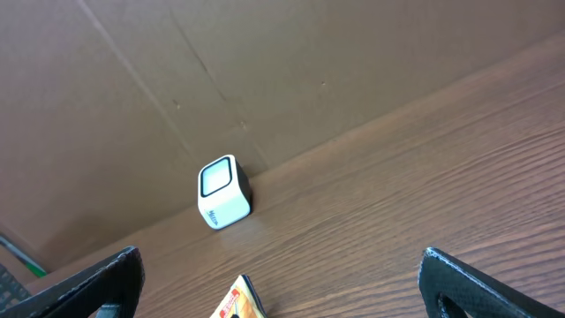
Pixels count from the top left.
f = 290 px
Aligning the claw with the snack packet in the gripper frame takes 3.8 centimetres to the left and 16.7 centimetres down.
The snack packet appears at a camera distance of 26.9 centimetres.
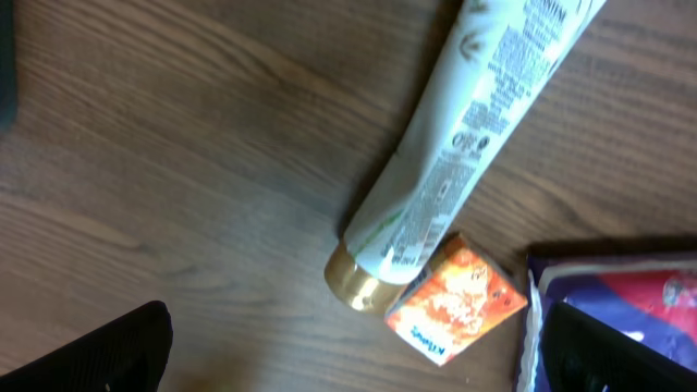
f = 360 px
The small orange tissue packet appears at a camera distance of 21.2 centimetres.
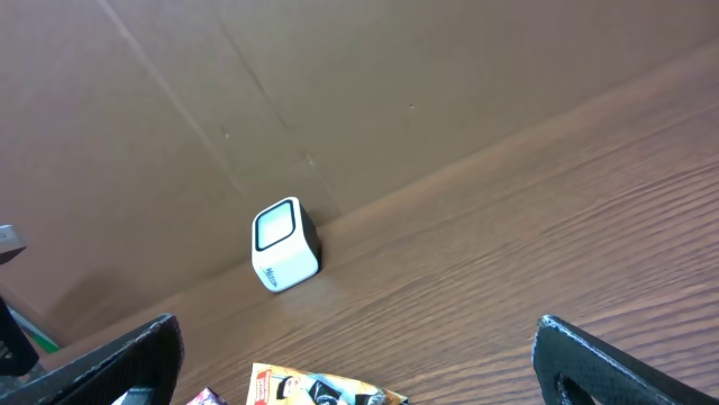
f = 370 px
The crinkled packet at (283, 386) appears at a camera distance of 28.3 centimetres.
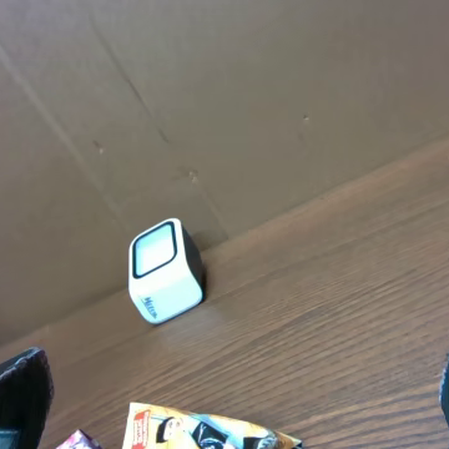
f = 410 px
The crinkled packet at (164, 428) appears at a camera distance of 28.3 centimetres.
